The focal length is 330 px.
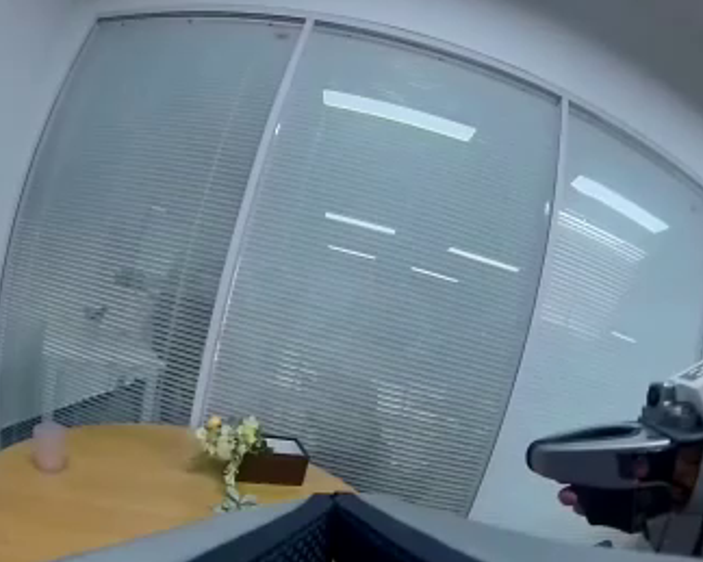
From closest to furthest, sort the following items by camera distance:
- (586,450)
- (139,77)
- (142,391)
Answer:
(586,450) → (142,391) → (139,77)

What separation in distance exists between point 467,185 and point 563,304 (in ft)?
1.99

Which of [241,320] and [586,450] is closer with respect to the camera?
[586,450]

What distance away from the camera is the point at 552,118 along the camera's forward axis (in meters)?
1.29

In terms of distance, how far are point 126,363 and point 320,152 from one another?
108.6cm

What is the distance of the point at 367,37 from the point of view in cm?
127.1

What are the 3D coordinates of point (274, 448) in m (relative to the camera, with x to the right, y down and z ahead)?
(-0.222, 0.477, 0.844)

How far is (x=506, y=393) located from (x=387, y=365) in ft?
1.62

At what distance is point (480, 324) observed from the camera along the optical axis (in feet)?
3.85

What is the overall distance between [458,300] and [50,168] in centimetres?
183.1

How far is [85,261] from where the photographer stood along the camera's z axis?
1.11 metres

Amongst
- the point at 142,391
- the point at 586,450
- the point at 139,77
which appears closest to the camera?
the point at 586,450

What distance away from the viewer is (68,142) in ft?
3.79

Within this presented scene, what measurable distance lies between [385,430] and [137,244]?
1175 millimetres

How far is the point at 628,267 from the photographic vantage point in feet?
4.09

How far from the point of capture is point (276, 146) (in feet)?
3.91

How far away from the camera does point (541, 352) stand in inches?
46.11

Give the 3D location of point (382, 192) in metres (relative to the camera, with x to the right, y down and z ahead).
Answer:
(0.115, -0.327, 1.199)

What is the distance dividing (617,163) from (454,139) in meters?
0.85

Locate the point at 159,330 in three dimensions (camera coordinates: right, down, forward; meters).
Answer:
(-0.714, 0.170, 1.097)

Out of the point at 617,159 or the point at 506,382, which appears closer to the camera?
the point at 506,382

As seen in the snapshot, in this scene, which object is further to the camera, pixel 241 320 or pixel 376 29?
pixel 376 29

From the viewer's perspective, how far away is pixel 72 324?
1.08 metres
